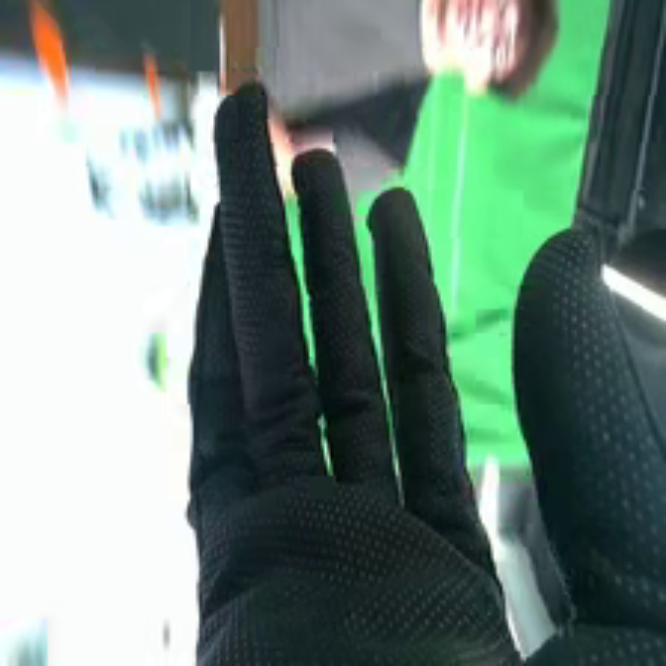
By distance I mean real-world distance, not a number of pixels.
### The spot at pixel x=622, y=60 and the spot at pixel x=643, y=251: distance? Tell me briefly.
About 633mm apart.

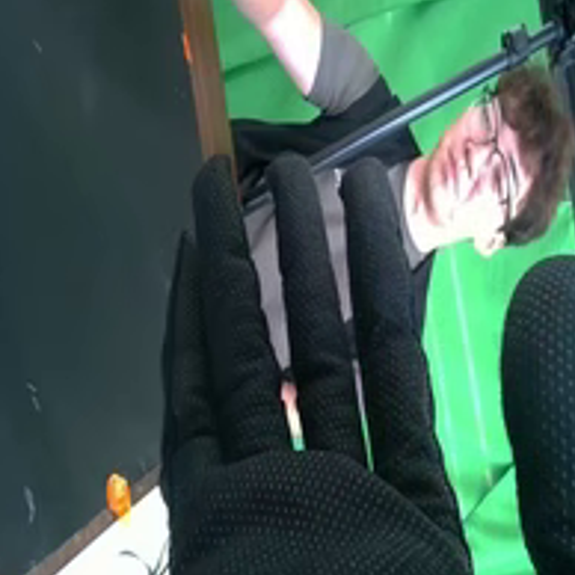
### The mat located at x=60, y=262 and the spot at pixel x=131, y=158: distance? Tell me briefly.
About 100mm apart.

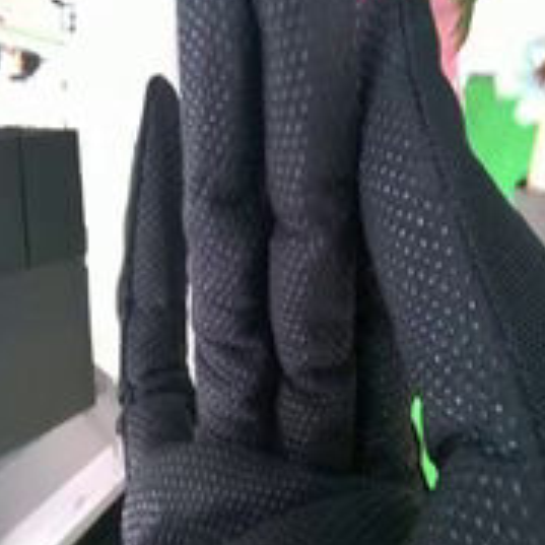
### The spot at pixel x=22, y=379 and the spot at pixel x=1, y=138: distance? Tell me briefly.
About 267mm apart.

